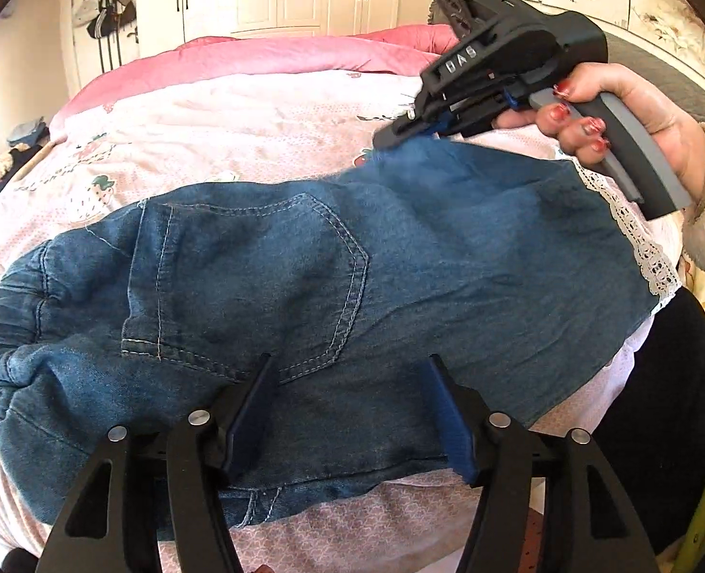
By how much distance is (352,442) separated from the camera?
0.318 ft

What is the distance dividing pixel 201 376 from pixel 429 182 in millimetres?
172

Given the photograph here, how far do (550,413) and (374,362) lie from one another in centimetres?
10.7

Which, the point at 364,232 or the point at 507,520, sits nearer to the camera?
the point at 507,520

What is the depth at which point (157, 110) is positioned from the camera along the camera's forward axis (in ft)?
1.282

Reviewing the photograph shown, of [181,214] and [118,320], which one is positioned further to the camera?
[181,214]

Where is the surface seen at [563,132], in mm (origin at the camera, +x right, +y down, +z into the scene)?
(135, -99, 134)

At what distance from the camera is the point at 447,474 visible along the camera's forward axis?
104mm

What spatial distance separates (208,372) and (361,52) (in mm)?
821

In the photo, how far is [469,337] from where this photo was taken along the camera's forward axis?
13.1 centimetres

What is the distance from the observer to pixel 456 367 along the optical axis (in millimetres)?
122

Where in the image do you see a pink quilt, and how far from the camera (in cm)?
[252, 61], 52.8 cm

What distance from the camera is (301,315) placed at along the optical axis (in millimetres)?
126

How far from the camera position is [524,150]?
0.343 meters

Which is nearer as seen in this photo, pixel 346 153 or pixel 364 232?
pixel 364 232

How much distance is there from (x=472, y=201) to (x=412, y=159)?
5.2cm

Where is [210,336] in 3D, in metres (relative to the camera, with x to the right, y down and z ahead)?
(-0.057, 0.020, 0.108)

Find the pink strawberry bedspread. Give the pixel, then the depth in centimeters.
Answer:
[233, 127], 31.2 centimeters

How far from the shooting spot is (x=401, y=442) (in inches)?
3.85
